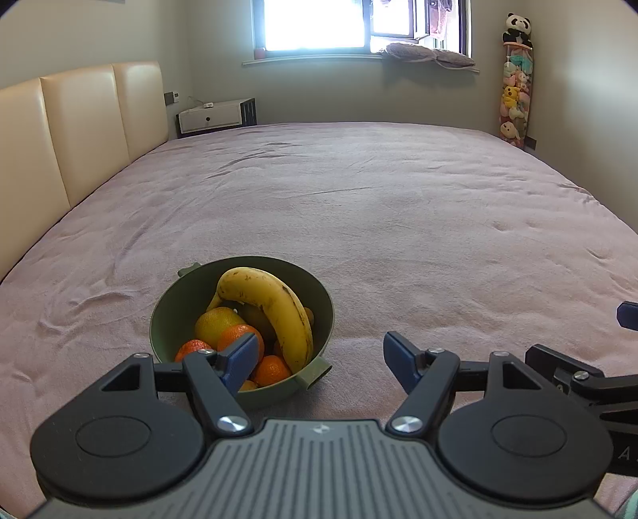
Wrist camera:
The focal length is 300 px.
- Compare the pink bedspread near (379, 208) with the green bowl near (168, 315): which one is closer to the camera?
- The green bowl
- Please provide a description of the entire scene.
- The scene is a bedroom in which a large bed with a pale pink cover and a cream padded headboard fills much of the view. A green bowl containing bananas and round orange and yellow fruit sits on the bed, just beyond a black and grey gripper. In the background there are a bright window, a small white nightstand and a tall column of plush toys topped by a panda.
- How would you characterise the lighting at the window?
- Very bright and overexposed.
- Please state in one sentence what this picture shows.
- A green bowl of fruit rests on a bed with a pink cover, with a black and grey robotic gripper in the foreground.
